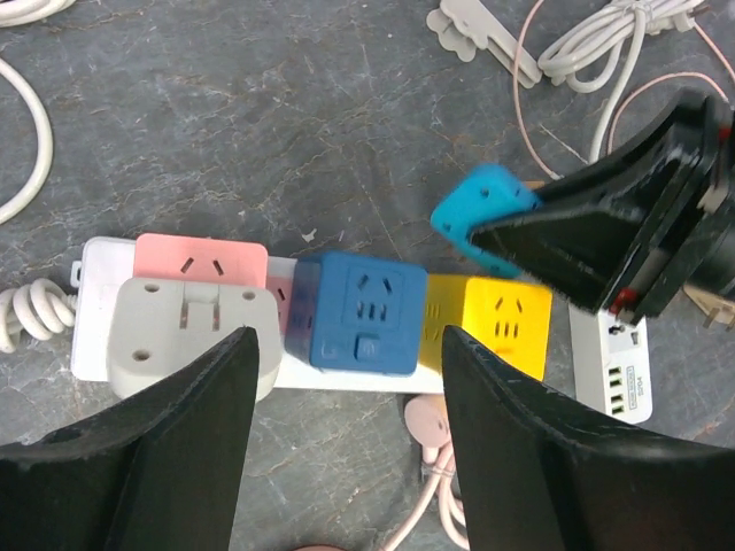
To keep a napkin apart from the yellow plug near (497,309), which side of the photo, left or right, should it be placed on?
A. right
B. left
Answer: B.
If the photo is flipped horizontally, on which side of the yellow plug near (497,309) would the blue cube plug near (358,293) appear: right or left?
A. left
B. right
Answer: B.
